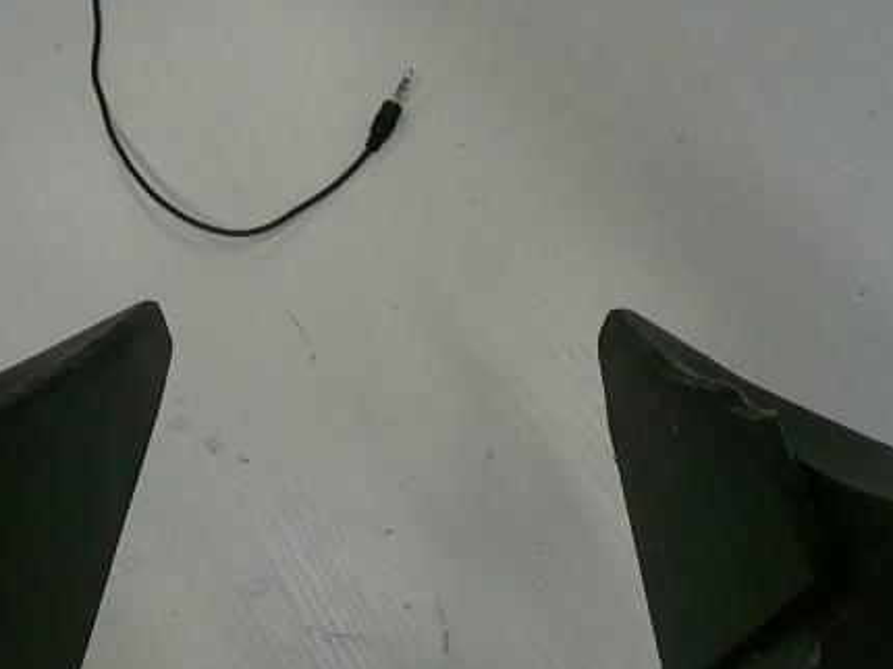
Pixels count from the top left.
The fingertips would come level with the plug near (391, 115) after a forward move of 15.7 cm.
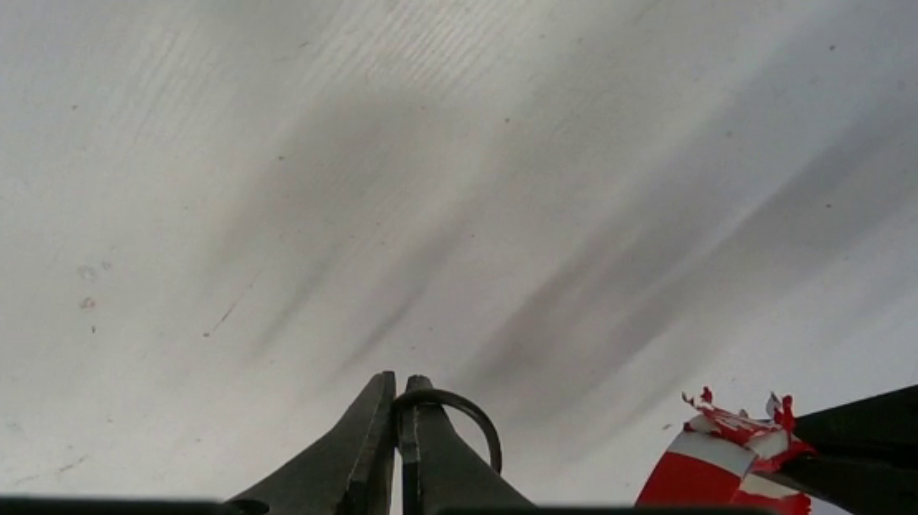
The fingertips would come level with the red-and-white scrap near (720, 469) after a forward move of 1.0 cm.
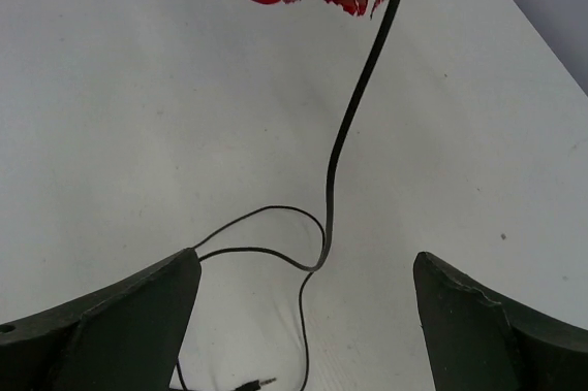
The fingertips would come level with the plug near (255, 384) after a forward move of 2.0 cm.
